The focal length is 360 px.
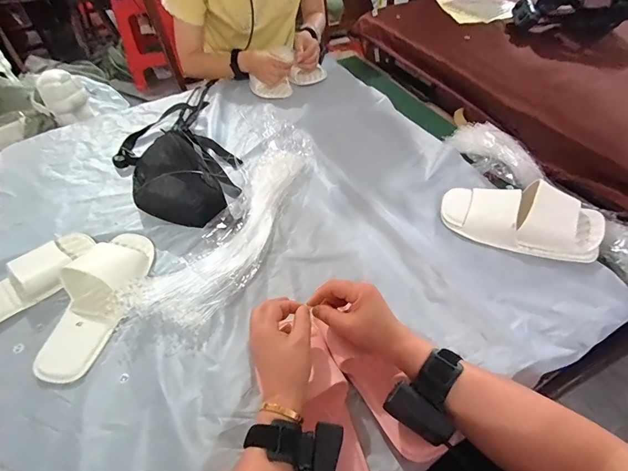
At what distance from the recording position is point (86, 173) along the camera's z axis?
0.781m

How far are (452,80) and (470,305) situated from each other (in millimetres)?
543

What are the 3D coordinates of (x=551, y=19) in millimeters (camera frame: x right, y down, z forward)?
(574, -522, 880)

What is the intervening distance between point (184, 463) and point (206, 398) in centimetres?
7.2

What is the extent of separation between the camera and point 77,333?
1.726 feet

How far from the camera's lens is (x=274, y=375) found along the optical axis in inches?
15.36

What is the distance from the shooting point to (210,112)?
0.882 meters

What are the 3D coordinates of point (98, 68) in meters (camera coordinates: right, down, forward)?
(-1.384, -1.068, 2.338)

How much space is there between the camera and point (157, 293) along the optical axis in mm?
543

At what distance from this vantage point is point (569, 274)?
1.794 ft

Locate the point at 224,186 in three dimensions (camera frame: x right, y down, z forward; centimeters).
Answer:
(-17.6, -9.6, 71.2)

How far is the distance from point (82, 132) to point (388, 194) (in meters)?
0.739

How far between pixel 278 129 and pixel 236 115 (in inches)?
6.69

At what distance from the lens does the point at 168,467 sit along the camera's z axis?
1.373 ft

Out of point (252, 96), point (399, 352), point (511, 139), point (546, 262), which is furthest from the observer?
point (252, 96)

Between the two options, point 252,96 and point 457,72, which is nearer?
point 457,72

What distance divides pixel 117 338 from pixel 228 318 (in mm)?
160

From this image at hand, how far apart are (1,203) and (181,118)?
40.4 cm

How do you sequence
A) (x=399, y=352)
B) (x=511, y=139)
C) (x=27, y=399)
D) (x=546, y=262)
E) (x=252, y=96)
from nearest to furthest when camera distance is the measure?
(x=399, y=352) → (x=27, y=399) → (x=546, y=262) → (x=511, y=139) → (x=252, y=96)

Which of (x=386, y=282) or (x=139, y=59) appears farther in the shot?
(x=139, y=59)

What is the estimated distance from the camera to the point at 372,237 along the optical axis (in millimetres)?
600

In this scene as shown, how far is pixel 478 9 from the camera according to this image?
97.9cm

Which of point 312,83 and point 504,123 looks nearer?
point 504,123
